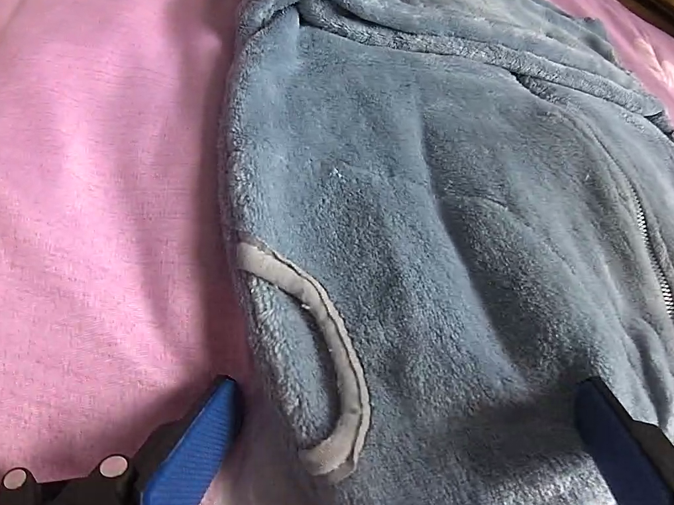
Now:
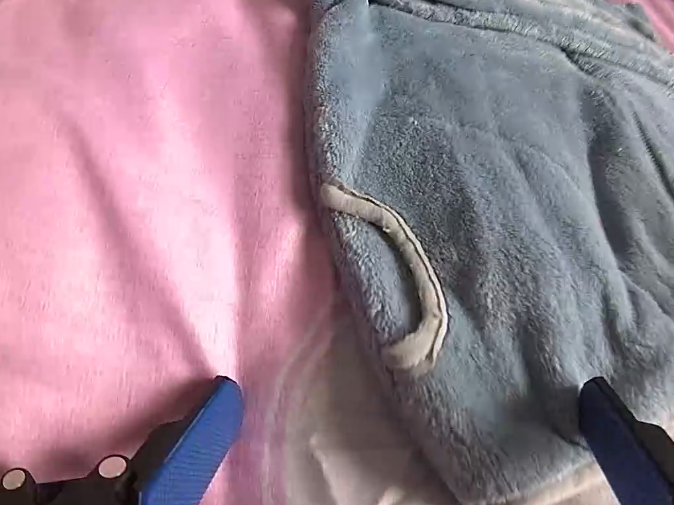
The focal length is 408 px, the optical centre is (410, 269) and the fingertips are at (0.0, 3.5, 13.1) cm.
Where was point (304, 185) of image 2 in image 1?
[218, 246]
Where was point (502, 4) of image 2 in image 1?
[446, 26]
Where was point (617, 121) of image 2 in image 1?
[570, 151]
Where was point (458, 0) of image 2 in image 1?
[398, 23]
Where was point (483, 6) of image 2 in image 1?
[425, 29]
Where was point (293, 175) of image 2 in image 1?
[207, 234]
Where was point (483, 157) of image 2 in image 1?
[414, 217]
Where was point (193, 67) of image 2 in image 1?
[108, 105]
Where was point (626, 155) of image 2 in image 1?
[580, 189]
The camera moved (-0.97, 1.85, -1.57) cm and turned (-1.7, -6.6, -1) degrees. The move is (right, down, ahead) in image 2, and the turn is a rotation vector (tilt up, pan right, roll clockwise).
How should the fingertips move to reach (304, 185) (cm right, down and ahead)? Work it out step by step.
In image 1: (218, 246)
Lens distortion: large, but it mostly cancels out here
Corrected for the turn = (218, 246) rotated by (1.7, 6.6, 1) degrees = (273, 232)
Disparity in y = 232 - 185 = 47 px
Pixels from centre = 232 - 269 = -37 px
Depth = (focal length × move down - pixels from centre × move ahead) / disparity = (408 × 1.85 - (-37) × (-1.57)) / 47 = (754.8 - 58.09) / 47 = 696.71 / 47 = 14.8 cm
Right of the camera ≈ -4.0 cm
Down from the camera ≈ -3.1 cm
From the fingertips = (right, down, depth) - fingertips = (-4.0, -3.1, 14.8) - (0.0, 3.5, 13.1) = (-4.0, -6.6, 1.7) cm
Between the fingers? no
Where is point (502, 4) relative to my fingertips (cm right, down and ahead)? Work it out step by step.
In image 1: (446, 26)
Lens distortion: too large to triangulate
Depth ≈ 20.4 cm
Right of the camera ≈ 5.5 cm
Down from the camera ≈ -16.0 cm
From the fingertips = (right, down, depth) - fingertips = (5.5, -16.0, 20.4) - (0.0, 3.5, 13.1) = (5.5, -19.5, 7.3) cm
Between the fingers? no
